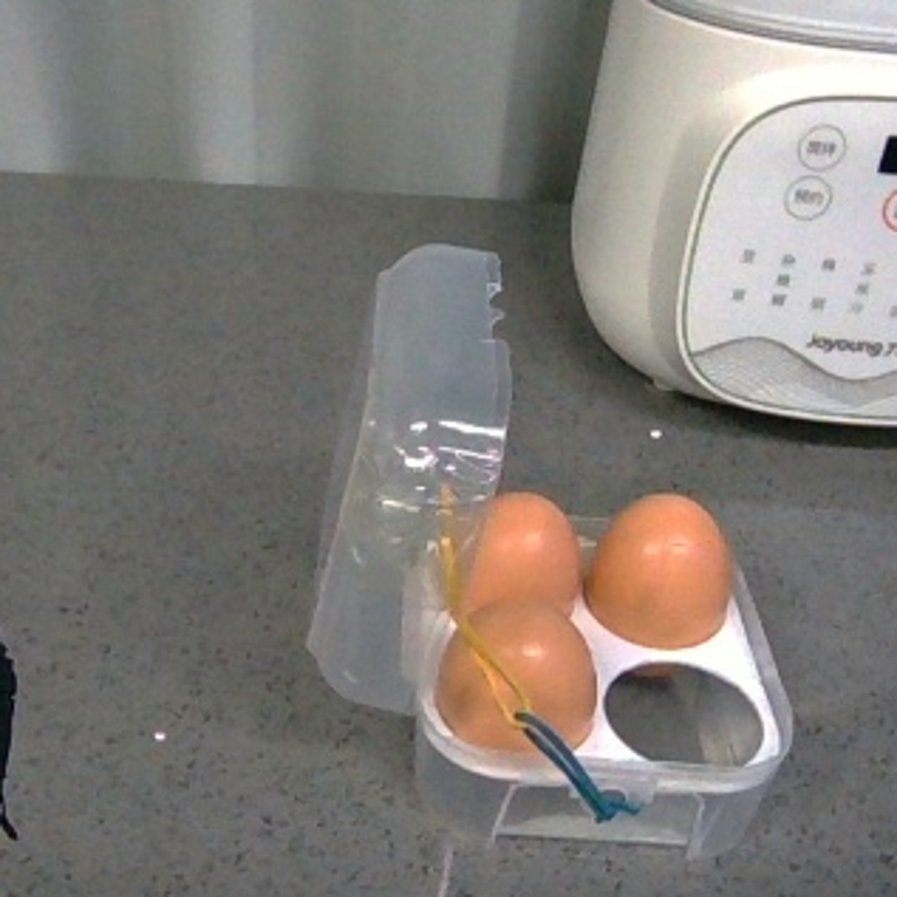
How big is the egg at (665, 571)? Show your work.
Physical size ≈ 3.8 cm
Edge pixels: (594, 557), (730, 584)
Size in the image = √((730 − 594)² + (584 − 557)²) = 139 px
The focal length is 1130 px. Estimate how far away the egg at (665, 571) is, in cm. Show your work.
Distance = focal length × physical size ÷ size in the image = 1130 × 3.8 ÷ 139 = 30.9 cm
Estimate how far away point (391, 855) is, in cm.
29.9
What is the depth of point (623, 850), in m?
0.305
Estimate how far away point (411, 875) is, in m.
0.294
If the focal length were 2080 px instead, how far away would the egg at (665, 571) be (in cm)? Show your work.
Distance = focal length × physical size ÷ size in the image = 2080 × 3.8 ÷ 139 = 56.9 cm
